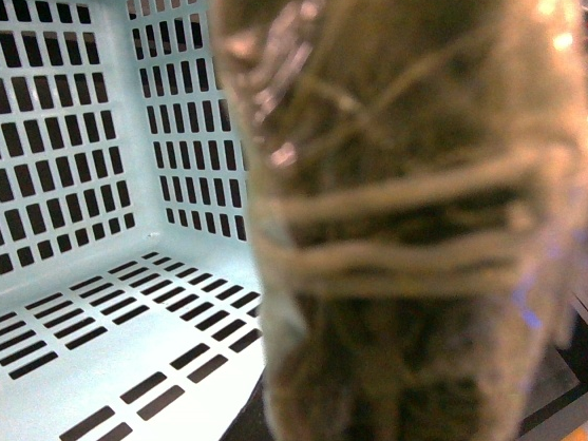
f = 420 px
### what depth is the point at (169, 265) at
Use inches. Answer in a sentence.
The distance between the lens and the point at (169, 265) is 12.8 inches.

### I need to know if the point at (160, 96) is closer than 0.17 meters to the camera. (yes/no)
No

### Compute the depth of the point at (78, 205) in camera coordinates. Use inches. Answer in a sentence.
Along the camera's viewing axis, the point at (78, 205) is 12.3 inches out.

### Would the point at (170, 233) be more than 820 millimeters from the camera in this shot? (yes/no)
No

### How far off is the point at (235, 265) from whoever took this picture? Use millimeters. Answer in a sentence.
The z-distance from the camera to the point at (235, 265) is 312 millimeters.

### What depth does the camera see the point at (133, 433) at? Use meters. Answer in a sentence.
Relative to the camera, the point at (133, 433) sits at a depth of 0.187 meters.

